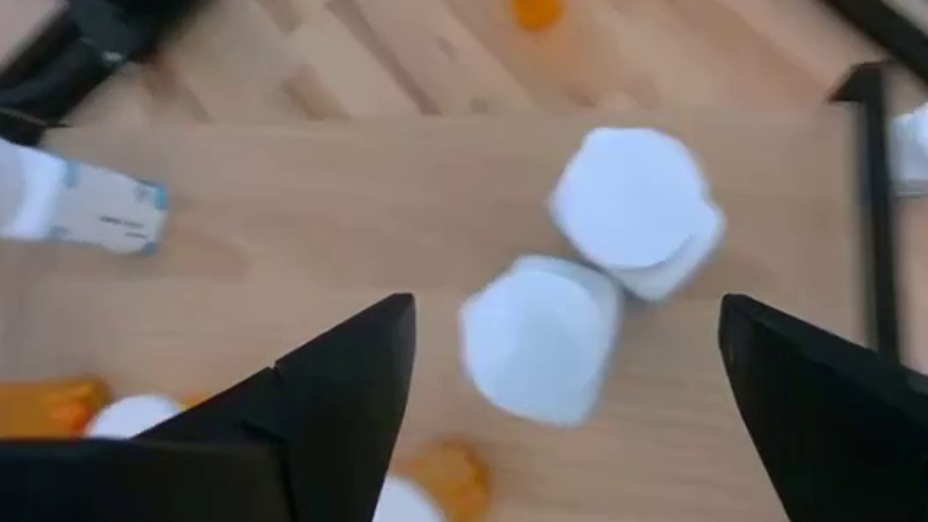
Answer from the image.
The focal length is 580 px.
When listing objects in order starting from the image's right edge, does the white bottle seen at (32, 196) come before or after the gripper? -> after
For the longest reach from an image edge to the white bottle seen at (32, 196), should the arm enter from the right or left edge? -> right
